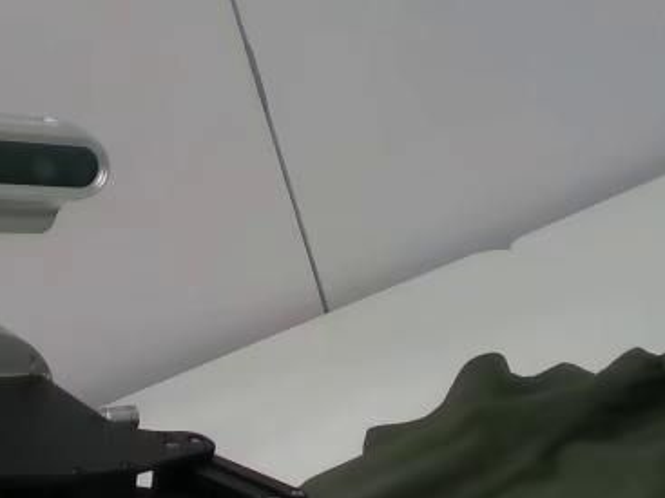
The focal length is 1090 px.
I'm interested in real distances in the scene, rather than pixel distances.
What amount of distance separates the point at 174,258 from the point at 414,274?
214mm

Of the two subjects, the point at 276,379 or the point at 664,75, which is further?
the point at 664,75

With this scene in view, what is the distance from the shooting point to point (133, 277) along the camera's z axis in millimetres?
876

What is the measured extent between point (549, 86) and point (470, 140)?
0.084m

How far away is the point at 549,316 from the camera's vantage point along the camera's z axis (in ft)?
2.530

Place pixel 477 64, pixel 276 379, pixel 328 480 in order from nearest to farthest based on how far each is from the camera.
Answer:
pixel 328 480 → pixel 276 379 → pixel 477 64

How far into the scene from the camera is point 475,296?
852 mm

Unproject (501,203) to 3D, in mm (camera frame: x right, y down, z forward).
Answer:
(147, -40, 974)

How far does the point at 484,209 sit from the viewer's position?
970 millimetres

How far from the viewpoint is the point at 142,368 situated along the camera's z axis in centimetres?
89.5

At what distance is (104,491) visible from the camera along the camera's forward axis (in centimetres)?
37.1

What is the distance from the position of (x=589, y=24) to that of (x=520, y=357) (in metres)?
0.370

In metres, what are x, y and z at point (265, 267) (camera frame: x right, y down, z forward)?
(-0.056, 0.015, 0.914)

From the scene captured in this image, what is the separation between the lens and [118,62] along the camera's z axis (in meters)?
0.833

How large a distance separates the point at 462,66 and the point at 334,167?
138mm

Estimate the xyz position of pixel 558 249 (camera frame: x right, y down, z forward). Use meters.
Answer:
(0.181, 0.000, 0.895)

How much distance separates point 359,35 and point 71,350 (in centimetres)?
34.5

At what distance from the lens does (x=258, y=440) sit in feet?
2.341

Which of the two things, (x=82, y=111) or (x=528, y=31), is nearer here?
(x=82, y=111)

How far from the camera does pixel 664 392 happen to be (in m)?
0.607

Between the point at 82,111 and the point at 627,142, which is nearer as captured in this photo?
the point at 82,111

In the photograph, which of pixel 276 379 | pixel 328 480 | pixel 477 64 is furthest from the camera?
pixel 477 64

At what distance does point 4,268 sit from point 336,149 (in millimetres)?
285
